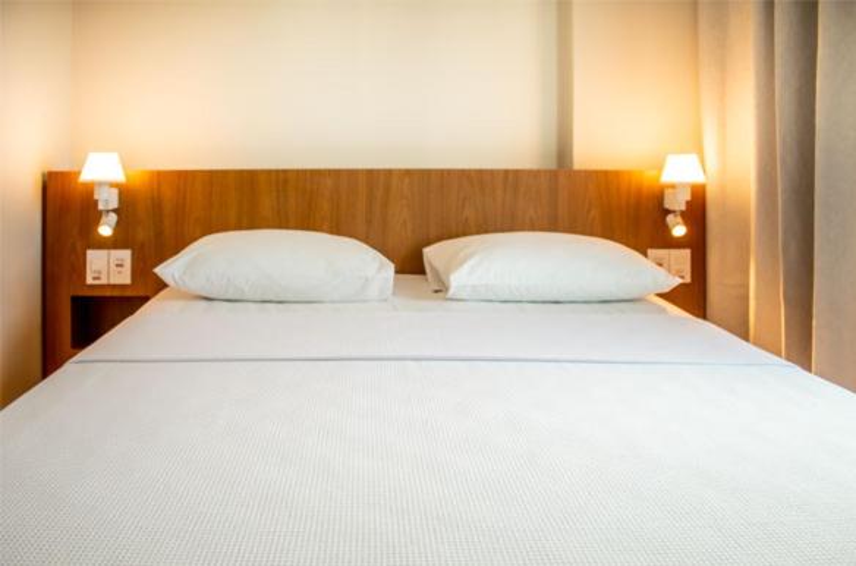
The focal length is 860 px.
Size-wise, of the wall sconce near 103,189 and the white pillow near 543,267, the bigger one is the white pillow.
The estimate for the length of the wooden headboard near 349,211 is 6.7 feet.
Width-wise, the wall sconce near 103,189 comes in at 0.4 feet.
